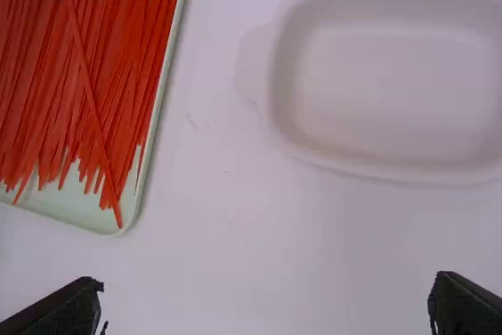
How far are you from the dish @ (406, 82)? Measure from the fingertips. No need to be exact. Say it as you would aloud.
Twenty-four centimetres.
